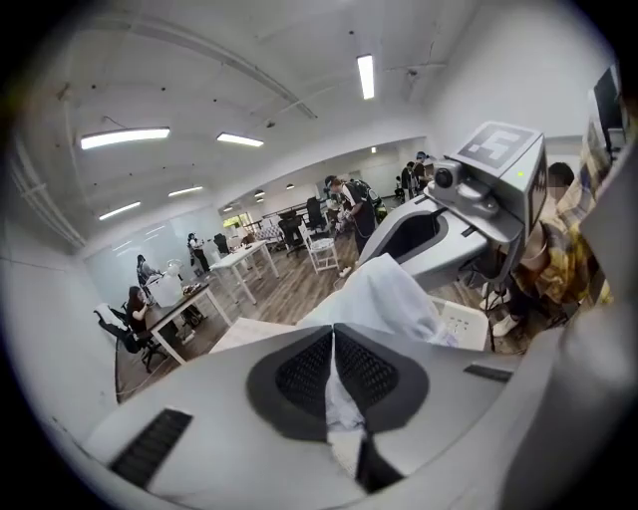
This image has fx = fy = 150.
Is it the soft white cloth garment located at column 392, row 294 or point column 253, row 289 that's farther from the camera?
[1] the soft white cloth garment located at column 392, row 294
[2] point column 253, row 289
2
